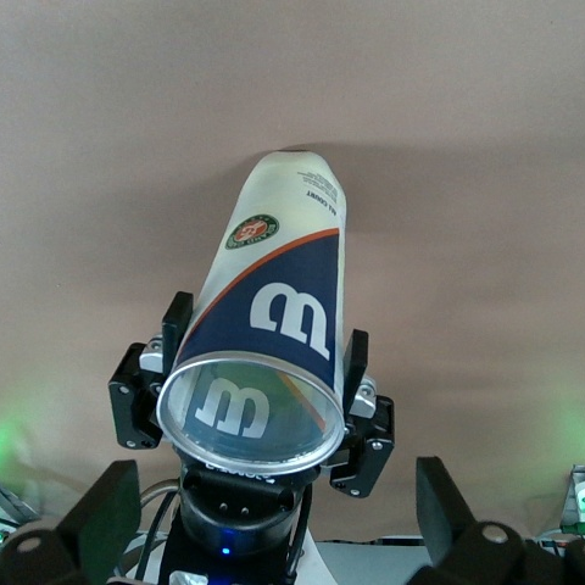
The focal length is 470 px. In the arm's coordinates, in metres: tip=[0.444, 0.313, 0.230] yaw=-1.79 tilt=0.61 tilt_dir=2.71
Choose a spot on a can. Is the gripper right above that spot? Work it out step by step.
Can: at (283, 268)
Spot straight below the gripper: (293, 392)
Gap right in the image ≈ -0.012 m
Gap up in the image ≈ 0.024 m
Image right, in the arm's axes = (cos(yaw), sin(yaw)) = (cos(-1.79), sin(-1.79)) = (-0.217, -0.976)
Image up, in the arm's axes = (-sin(yaw), cos(yaw)) = (0.976, -0.217)
Move = gap right * image right + gap up * image up = -0.012 * (-0.217, -0.976) + 0.024 * (0.976, -0.217) = (0.026, 0.007) m
Goal = tip + move = (0.444, 0.313) + (0.026, 0.007) = (0.470, 0.320) m
Length of the move = sqrt(0.026^2 + 0.007^2) = 0.027 m
Lined up (within 0.02 m)? 0.027 >= 0.02, so no
